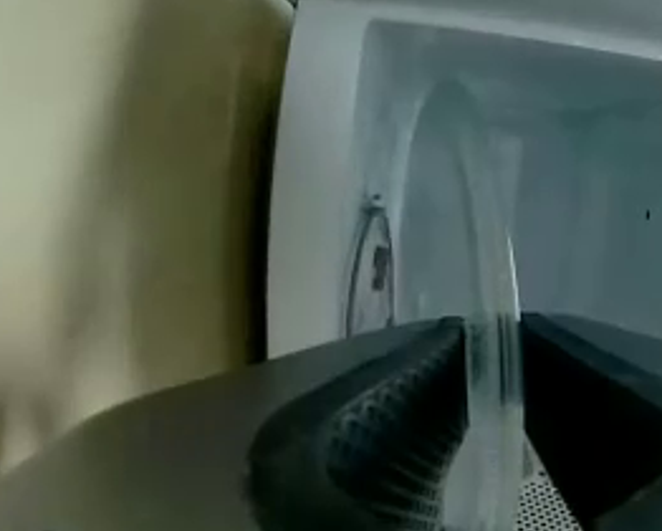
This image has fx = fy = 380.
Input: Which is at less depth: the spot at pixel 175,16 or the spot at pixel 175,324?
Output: spot at pixel 175,16
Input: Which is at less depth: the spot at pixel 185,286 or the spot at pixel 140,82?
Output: spot at pixel 140,82
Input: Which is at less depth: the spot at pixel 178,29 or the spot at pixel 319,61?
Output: spot at pixel 178,29
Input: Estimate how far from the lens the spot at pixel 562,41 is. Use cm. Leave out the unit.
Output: 10.6
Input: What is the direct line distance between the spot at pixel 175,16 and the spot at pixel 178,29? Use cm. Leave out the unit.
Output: 0.4
